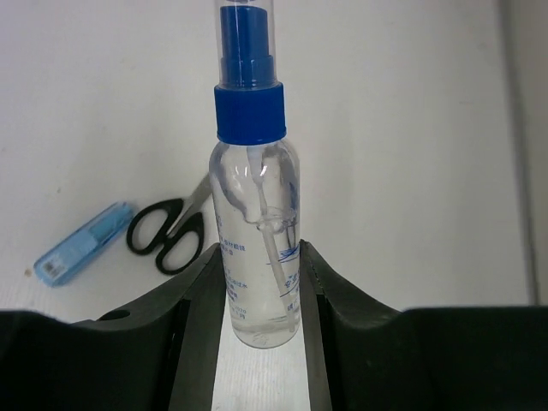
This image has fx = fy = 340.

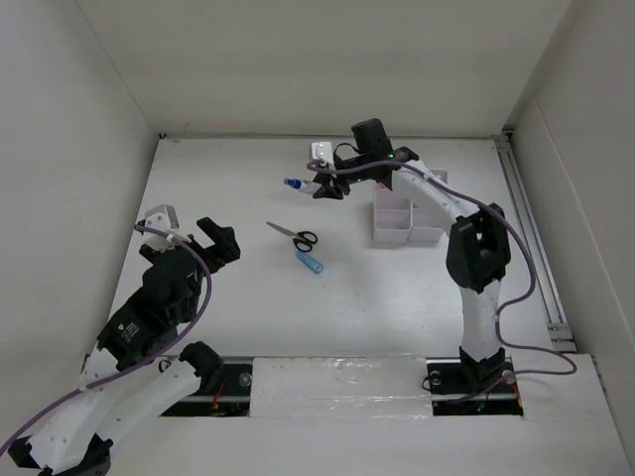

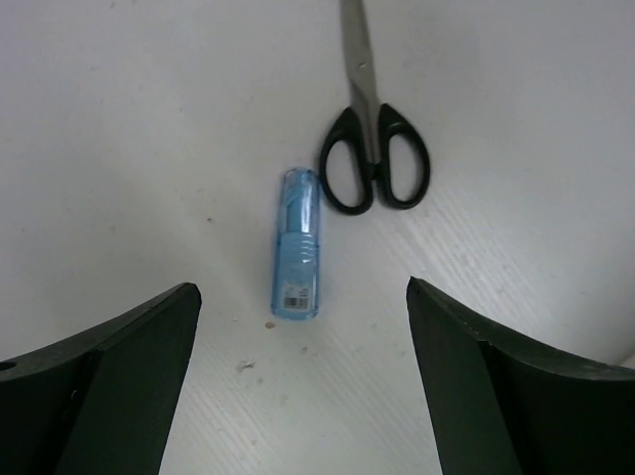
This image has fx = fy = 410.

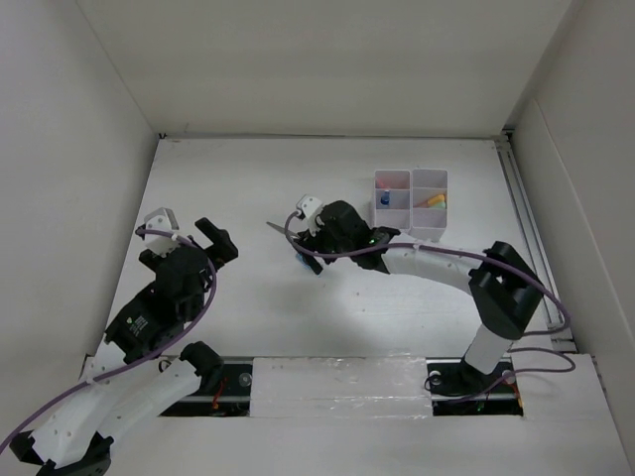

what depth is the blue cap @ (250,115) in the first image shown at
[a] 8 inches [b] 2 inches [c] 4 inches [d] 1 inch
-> c
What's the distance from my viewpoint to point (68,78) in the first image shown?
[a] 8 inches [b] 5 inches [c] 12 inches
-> c
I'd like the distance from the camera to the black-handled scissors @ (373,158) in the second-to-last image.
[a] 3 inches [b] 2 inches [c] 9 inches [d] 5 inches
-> c
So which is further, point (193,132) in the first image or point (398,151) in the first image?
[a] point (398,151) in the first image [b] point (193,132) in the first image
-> a
